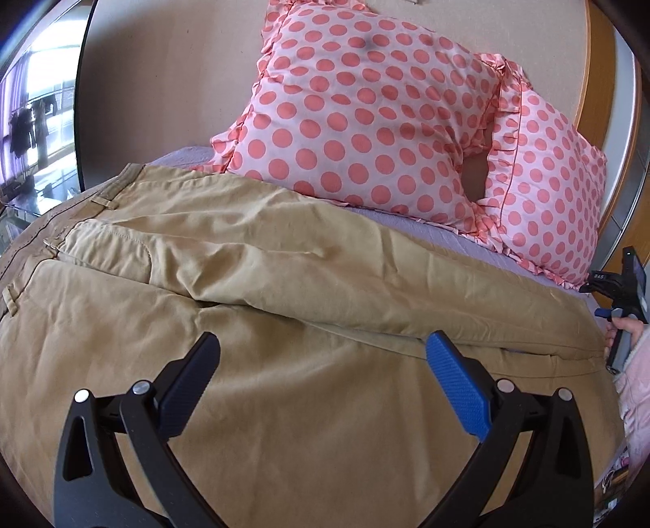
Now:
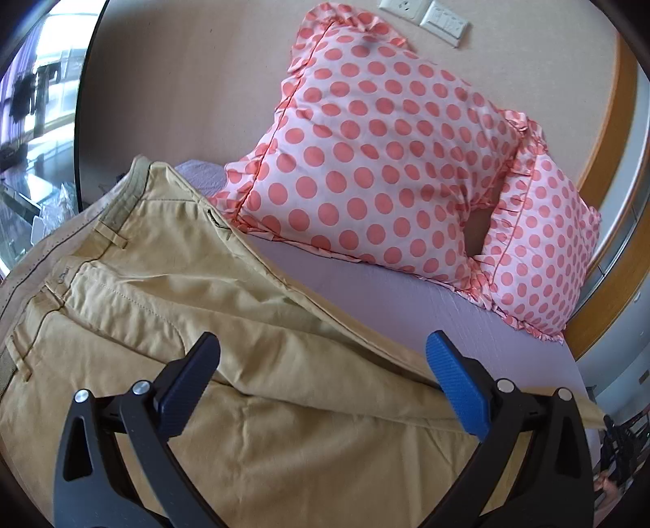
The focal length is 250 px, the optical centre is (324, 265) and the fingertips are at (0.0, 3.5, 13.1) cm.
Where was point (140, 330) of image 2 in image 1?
[116, 254]
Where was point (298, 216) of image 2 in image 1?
[277, 165]
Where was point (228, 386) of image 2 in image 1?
[187, 295]
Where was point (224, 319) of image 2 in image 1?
[196, 242]
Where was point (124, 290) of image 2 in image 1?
[109, 227]
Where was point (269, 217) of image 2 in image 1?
[251, 171]
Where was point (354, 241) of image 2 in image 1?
[337, 182]
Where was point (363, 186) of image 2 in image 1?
[338, 130]
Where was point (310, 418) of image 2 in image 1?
[273, 336]
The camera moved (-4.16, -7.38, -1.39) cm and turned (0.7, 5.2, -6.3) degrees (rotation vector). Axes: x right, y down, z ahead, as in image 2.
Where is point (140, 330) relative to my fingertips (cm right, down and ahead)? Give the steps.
Same point in image 1: (116, 254)
Lens distortion: too large to triangulate
Depth by eye ≈ 14.9 cm
Right of the camera ≈ -14.2 cm
Down from the camera ≈ 5.0 cm
Offset = (right, down, depth) − fingertips = (-14.2, 5.0, 14.9) − (0.0, 3.5, 13.1) = (-14.2, 1.5, 1.8) cm
Between the fingers? no
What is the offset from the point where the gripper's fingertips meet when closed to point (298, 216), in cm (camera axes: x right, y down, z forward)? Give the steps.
Same point in image 1: (277, 165)
Lens distortion: too large to triangulate
Depth by eye ≈ 32.1 cm
Right of the camera = (x − centre x) × depth / focal length = (298 − 324) × 32.1 / 250 = -3.3 cm
Down from the camera = (y − centre y) × depth / focal length = (216 − 265) × 32.1 / 250 = -6.3 cm
Offset = (right, down, depth) − fingertips = (-3.3, -6.3, 32.1) − (0.0, 3.5, 13.1) = (-3.3, -9.8, 19.0) cm
Between the fingers? no
